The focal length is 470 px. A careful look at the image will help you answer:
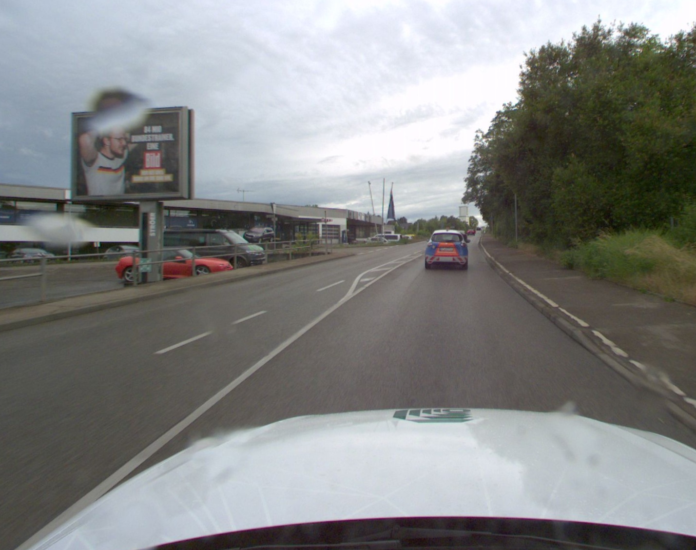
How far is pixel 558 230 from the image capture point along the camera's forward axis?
2005cm

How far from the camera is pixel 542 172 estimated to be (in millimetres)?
19499

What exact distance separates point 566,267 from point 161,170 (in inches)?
535

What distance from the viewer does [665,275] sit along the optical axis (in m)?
8.93

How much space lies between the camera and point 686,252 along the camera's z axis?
9.11 m

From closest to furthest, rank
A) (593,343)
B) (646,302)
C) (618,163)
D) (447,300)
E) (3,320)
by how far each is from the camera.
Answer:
1. (593,343)
2. (646,302)
3. (3,320)
4. (447,300)
5. (618,163)

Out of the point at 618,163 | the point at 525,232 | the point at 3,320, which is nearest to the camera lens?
the point at 3,320

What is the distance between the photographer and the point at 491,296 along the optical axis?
1074 cm

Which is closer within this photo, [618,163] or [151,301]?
[151,301]

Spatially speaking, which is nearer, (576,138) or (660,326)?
(660,326)

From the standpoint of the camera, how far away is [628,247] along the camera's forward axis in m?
10.2

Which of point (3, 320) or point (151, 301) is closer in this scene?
point (3, 320)

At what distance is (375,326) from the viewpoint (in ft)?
25.0

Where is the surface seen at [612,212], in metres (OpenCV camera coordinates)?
(10.20, -2.32, 16.70)

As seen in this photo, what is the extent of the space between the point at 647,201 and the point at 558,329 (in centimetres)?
1149

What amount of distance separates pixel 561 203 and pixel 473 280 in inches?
241

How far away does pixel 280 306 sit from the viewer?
32.6 ft

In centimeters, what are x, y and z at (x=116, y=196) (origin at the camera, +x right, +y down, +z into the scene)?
(-697, -246, 1583)

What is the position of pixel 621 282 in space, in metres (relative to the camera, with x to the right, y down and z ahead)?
(6.66, 0.22, 10.65)

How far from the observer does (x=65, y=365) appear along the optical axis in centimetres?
618

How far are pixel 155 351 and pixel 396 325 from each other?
335cm

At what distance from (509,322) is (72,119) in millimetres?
15145

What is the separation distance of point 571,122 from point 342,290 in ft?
41.8
